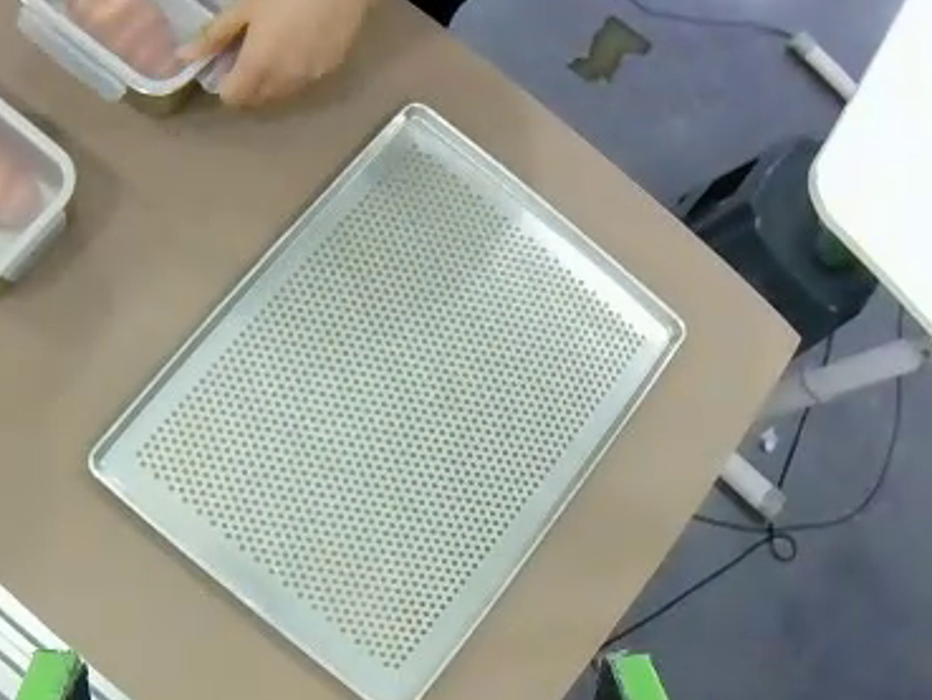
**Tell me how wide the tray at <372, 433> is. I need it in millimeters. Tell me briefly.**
Something like 408 mm.

